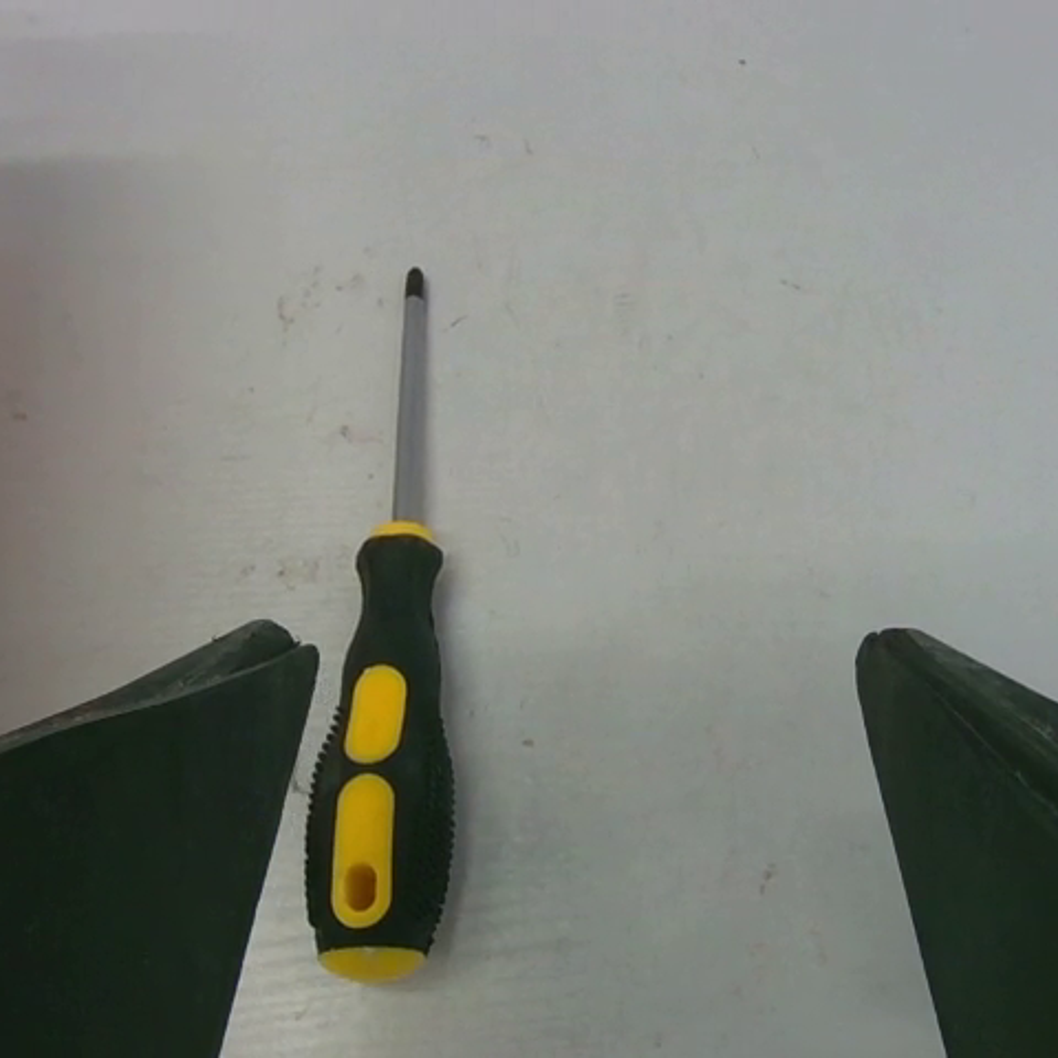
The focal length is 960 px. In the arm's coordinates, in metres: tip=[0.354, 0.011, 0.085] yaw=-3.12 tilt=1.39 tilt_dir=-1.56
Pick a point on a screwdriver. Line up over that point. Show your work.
Screwdriver: pixel (393, 629)
Spot straight below the gripper: (575, 788)
Error right in the image ≈ -0.042 m
Error up in the image ≈ 0.032 m
Image right, in the arm's axes = (cos(yaw), sin(yaw)) = (cos(-3.12), sin(-3.12)) = (-1.000, -0.022)
Image up, in the arm's axes = (-sin(yaw), cos(yaw)) = (0.022, -1.000)
Move = error right · image right + error up · image up = -0.042 · (-1.000, -0.022) + 0.032 · (0.022, -1.000) = (0.043, -0.031) m
Target = tip + move = (0.354, 0.011) + (0.043, -0.031) = (0.397, -0.020) m
Length of the move = √(0.043² + (-0.031)²) = 0.053 m
Lined up before the move (within 0.02 m)? 0.053 ≥ 0.02, so no
